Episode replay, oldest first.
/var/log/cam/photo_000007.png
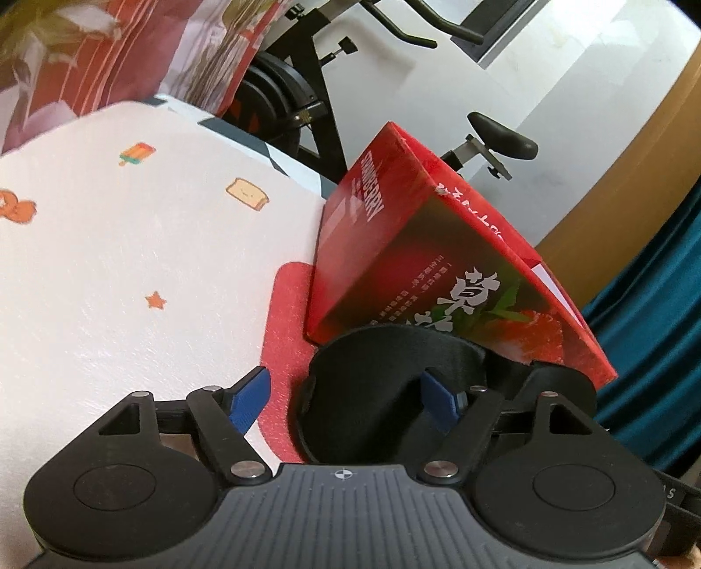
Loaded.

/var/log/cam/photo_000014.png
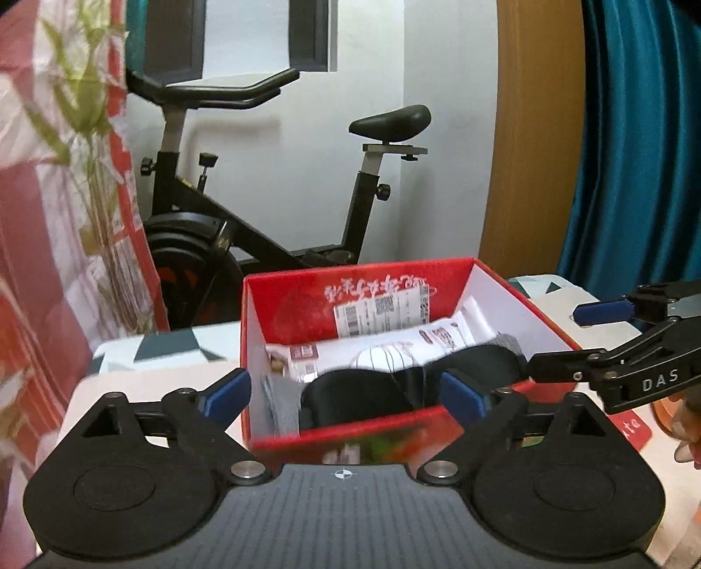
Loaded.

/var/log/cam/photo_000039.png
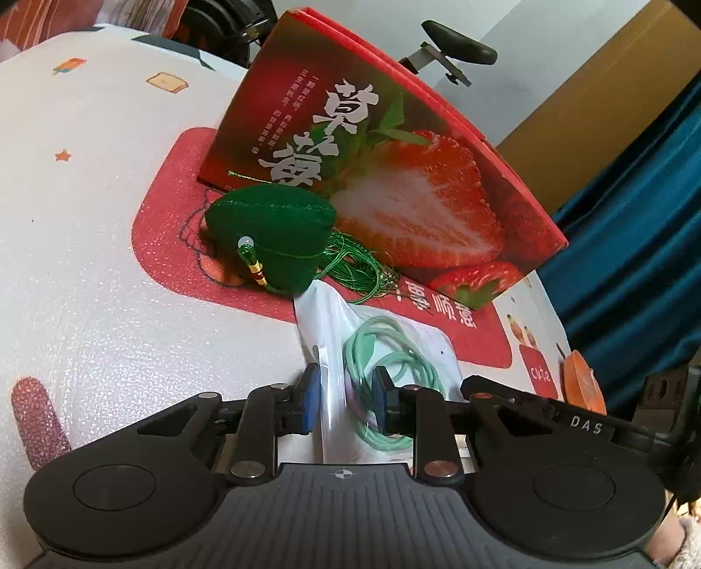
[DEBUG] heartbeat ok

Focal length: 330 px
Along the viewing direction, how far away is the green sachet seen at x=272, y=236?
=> Approximately 15.7 cm.
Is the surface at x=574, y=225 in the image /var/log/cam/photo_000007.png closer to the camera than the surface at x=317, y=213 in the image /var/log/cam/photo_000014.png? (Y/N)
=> Y.
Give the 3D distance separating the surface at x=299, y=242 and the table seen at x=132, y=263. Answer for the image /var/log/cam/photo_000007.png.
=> Approximately 15.9 cm.
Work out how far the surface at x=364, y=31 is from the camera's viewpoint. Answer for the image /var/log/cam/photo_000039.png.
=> Approximately 88.2 cm.
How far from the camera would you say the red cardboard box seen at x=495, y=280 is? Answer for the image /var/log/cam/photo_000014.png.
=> Approximately 39.0 cm.
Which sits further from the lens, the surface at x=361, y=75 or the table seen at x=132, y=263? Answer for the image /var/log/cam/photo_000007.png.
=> The surface at x=361, y=75.
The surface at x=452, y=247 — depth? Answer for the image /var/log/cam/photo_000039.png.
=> Approximately 26.3 cm.
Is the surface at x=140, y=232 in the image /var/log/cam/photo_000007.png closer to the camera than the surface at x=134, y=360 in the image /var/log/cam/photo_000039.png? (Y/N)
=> N.
